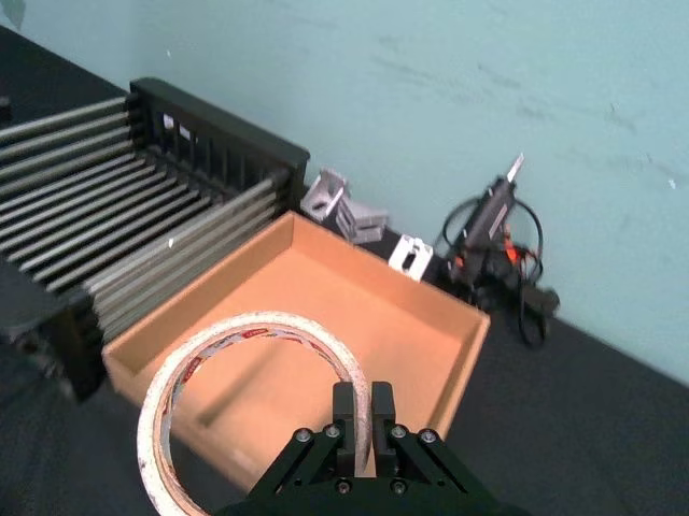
Input: The spot at pixel (397, 29) and the spot at pixel (654, 303): distance in cm?
Output: 33 cm.
Input: Work out how far the spot at pixel (654, 303) is from the camera's viewpoint. Measure in cm.
Output: 37 cm.
Input: Guess how far the spot at pixel (397, 29) is from the lens. Measure in cm.
Output: 37 cm.
Input: Estimate the camera's range to the spot at pixel (663, 320). Measure in cm.
Output: 38 cm.
